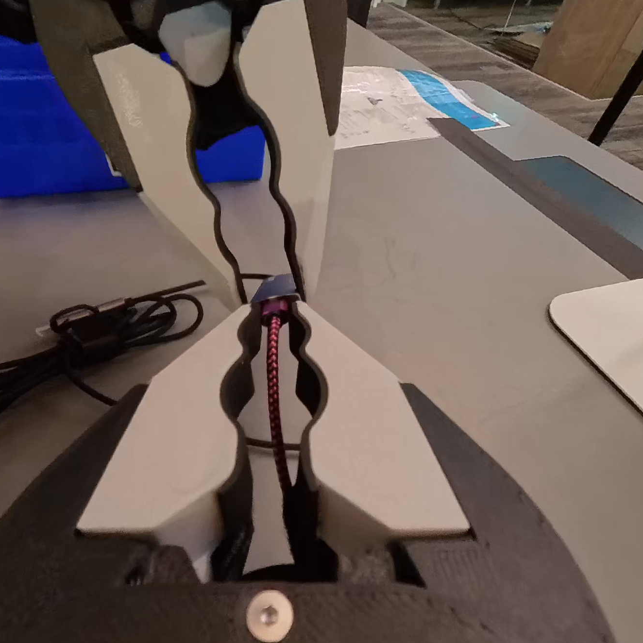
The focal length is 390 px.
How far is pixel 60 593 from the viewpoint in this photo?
0.159 feet

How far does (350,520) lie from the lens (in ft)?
0.218

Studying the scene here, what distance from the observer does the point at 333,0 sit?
13.1cm

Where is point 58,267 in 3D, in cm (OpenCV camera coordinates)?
(-21.5, -4.3, 29.7)

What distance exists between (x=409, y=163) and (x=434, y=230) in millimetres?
134

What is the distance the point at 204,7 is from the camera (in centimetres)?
13.4

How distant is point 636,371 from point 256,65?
30.4 centimetres

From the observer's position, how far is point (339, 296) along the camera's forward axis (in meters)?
0.314

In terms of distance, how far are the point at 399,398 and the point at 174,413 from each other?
0.051m

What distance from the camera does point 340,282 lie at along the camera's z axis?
12.80 inches

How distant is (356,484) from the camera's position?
2.76 inches

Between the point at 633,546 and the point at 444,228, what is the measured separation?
0.909 feet

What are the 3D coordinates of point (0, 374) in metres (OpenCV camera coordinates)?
(-0.190, 0.031, 0.208)

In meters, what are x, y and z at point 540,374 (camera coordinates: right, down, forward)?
(0.145, 0.037, 0.283)

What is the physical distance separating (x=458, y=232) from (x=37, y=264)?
0.374 meters

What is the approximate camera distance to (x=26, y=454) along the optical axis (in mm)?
194

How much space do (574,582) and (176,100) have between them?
154mm

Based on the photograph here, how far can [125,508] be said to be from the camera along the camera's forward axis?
0.061 meters
